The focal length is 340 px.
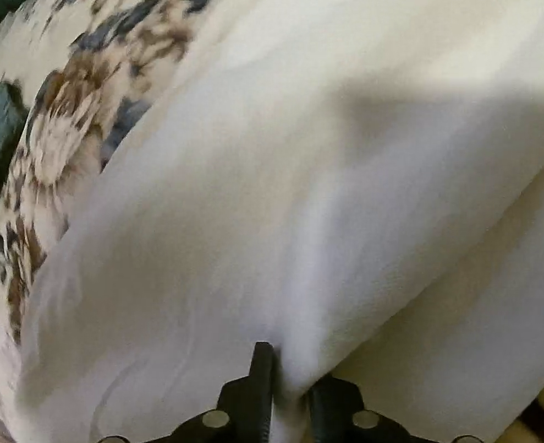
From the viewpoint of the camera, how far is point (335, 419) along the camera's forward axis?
2.74 inches

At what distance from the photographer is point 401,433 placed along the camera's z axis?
0.062 meters

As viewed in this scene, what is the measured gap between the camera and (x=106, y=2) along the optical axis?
0.530ft

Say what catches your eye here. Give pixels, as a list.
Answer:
- pants (346, 140)

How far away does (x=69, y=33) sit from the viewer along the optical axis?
0.601ft

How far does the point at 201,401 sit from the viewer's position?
0.101 m

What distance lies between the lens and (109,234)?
4.77 inches
